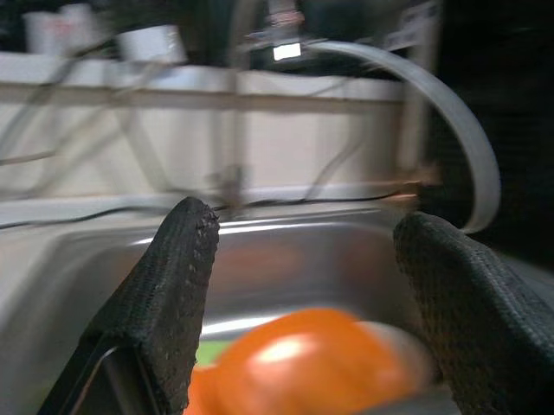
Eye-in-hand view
What's the distance to the orange dish near (303, 364) from the camera position in millimetres?
447 mm

depth from camera for the point at (88, 156)
Give it in millimetres.
509 mm

From where the camera is, is the point at (169, 194) the more distant one compared to the point at (402, 169)? Yes or no?
no

